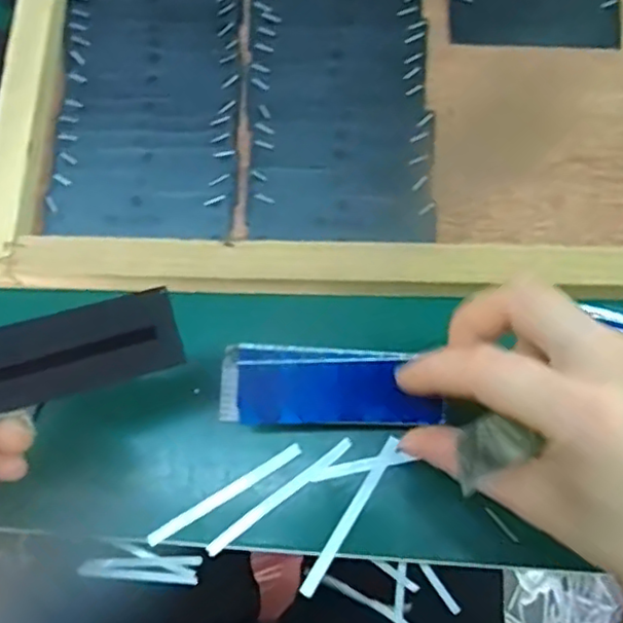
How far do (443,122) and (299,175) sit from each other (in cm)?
8.1

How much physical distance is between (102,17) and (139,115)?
0.066m

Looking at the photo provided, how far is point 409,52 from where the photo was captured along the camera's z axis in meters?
0.355

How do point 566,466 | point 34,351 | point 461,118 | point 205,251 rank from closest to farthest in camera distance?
point 566,466 → point 34,351 → point 205,251 → point 461,118

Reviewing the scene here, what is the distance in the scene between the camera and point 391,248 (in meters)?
0.313

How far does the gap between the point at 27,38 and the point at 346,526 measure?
0.290m

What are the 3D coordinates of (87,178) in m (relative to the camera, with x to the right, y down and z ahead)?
(-0.113, -0.067, 0.337)

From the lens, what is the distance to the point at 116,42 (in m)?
0.358

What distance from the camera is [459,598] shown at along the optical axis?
46.1cm

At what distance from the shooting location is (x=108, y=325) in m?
0.237

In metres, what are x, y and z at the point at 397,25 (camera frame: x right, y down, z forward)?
(0.046, -0.155, 0.360)

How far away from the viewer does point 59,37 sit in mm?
356

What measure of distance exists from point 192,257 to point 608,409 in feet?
0.621

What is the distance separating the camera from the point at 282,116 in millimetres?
347

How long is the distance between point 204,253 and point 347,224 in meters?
0.073

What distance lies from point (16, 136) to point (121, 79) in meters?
0.063

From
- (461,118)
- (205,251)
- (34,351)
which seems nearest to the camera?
(34,351)

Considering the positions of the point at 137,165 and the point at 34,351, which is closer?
the point at 34,351

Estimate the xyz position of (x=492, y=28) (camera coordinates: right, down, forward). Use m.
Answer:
(0.100, -0.156, 0.365)

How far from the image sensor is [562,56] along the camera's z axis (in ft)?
1.184

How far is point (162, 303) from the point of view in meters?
0.238

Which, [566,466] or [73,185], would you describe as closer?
[566,466]

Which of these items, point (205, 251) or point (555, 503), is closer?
point (555, 503)
